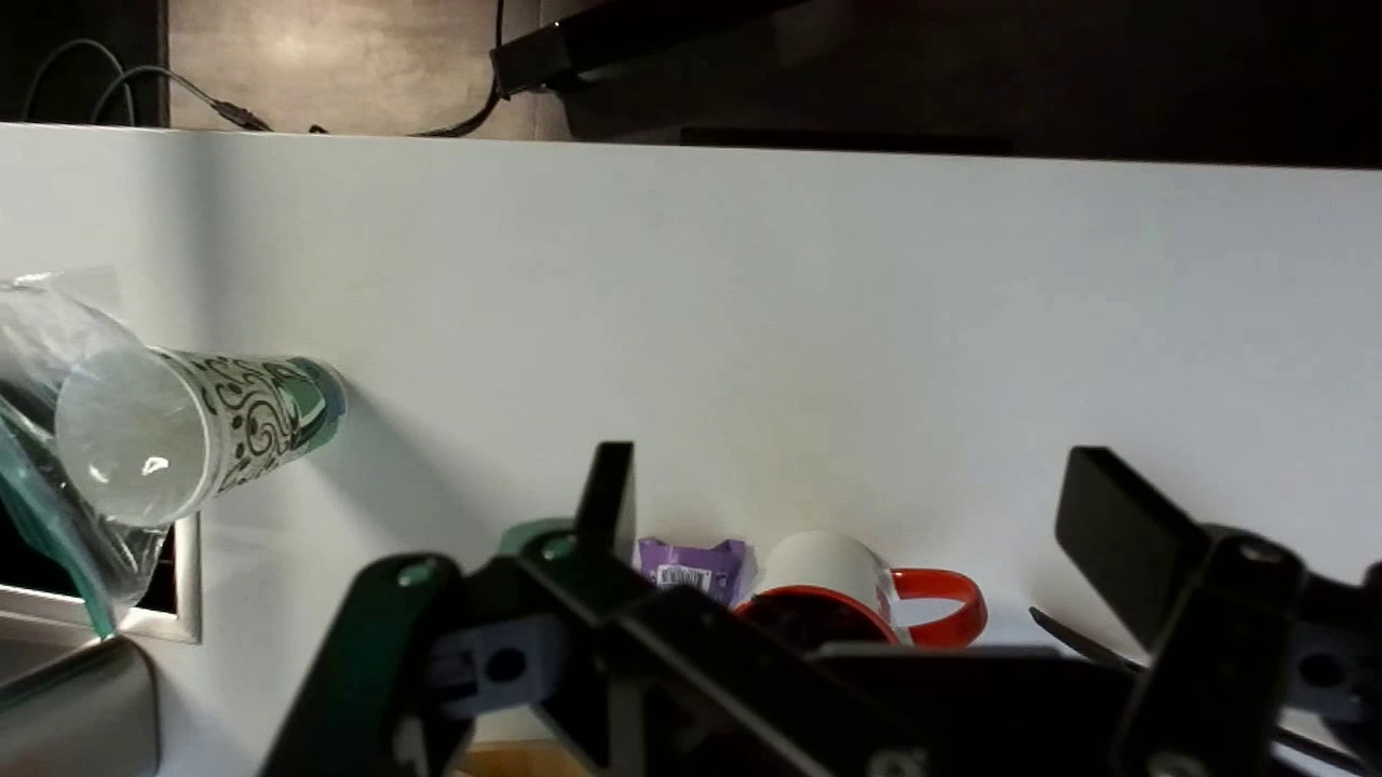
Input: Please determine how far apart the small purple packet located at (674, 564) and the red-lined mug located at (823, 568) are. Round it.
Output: About 10 centimetres
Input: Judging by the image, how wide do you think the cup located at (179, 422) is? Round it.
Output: About 8 centimetres
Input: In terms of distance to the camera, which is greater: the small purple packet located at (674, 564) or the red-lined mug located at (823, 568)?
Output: The small purple packet
